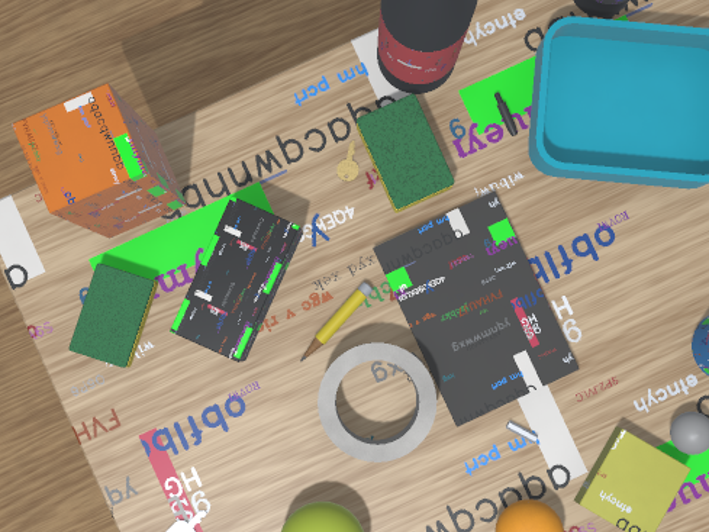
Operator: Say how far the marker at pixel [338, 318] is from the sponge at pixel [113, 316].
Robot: 20.7 centimetres
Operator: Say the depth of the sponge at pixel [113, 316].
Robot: 100.2 centimetres
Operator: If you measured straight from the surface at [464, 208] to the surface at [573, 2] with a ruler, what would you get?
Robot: 22.6 centimetres
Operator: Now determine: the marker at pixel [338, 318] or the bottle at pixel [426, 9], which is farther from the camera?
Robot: the marker
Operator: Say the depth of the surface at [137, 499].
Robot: 101.7 centimetres
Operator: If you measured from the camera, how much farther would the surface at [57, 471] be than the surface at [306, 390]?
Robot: 88.8 centimetres
